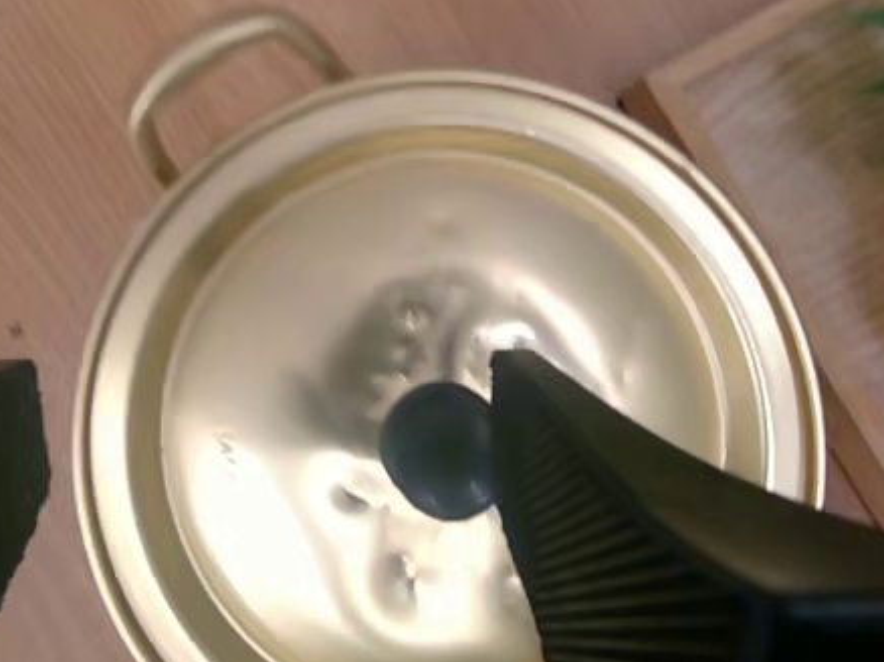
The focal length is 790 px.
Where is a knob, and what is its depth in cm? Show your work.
Location: (440, 451)
Endpoints: (431, 382), (440, 519)
Apparent span = sqrt((440 - 431)**2 + (519 - 382)**2) = 137 px
Real span ~ 2.7 cm
Depth = focal length * real span / apparent span = 790 * 2.7 / 137 = 15.6 cm
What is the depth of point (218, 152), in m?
0.19
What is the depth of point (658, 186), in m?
0.18
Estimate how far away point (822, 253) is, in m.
0.25
